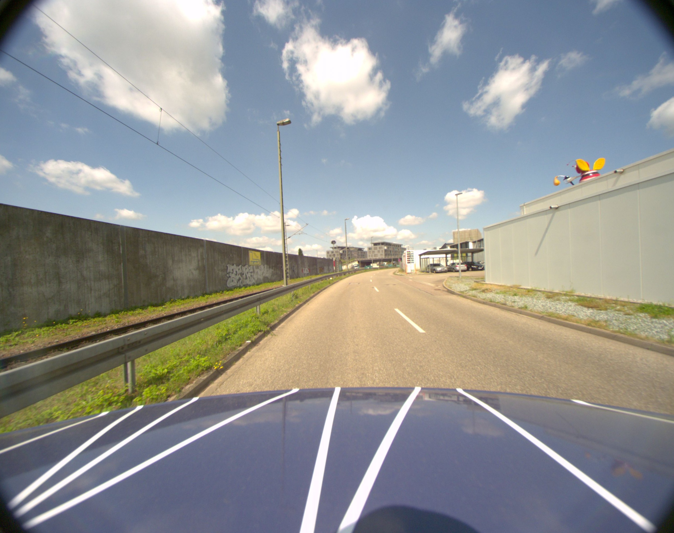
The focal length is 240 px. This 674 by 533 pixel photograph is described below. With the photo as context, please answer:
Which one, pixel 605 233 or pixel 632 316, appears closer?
pixel 632 316

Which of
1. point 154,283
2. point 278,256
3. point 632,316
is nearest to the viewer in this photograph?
point 632,316

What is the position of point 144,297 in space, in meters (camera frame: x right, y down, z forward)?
(-9.92, 1.43, 12.08)

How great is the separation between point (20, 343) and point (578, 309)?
16.5m

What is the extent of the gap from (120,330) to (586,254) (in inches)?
619

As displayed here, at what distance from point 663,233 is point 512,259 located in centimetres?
569

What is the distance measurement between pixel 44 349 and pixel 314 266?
43718 millimetres

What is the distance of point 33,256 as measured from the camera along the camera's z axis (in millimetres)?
8048

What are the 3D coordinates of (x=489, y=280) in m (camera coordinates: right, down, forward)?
(8.62, 0.68, 13.50)

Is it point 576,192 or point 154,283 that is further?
point 154,283

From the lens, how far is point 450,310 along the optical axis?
8.66 m

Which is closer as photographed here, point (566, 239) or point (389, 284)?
point (566, 239)

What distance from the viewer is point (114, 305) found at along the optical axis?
10606mm

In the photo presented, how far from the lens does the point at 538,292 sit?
385 inches

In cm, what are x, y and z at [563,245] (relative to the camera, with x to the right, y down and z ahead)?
(814, -87, 856)

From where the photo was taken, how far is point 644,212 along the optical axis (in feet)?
20.2

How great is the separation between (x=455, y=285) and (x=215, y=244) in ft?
58.5

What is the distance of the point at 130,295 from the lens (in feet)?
37.4

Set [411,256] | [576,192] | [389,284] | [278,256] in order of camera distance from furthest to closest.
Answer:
[411,256] > [278,256] > [389,284] > [576,192]

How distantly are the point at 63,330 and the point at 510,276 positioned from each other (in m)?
18.3

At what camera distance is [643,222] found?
6.18 m

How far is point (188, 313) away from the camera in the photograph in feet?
32.9

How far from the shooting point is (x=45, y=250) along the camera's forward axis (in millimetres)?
8320
